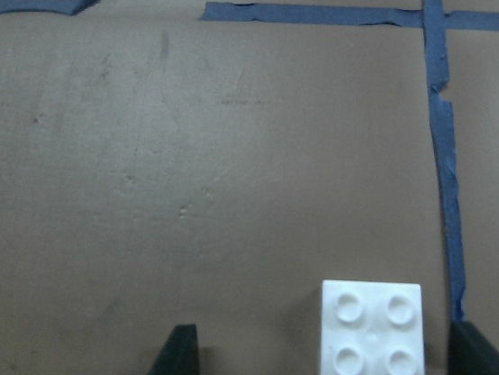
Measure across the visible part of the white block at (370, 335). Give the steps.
Real size ≈ 3.1 cm
Endpoints: (322, 334), (422, 337)
Apparent size = √((422 − 322)² + (337 − 334)²) = 100 px
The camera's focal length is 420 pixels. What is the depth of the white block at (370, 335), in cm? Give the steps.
Depth = focal length × real size / apparent size = 420 × 3.1 / 100 = 13.0 cm
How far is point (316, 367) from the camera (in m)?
0.146
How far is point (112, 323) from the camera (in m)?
0.151
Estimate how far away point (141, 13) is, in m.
0.191
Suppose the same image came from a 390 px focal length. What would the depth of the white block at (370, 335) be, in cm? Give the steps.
Depth = focal length × real size / apparent size = 390 × 3.1 / 100 = 12.1 cm
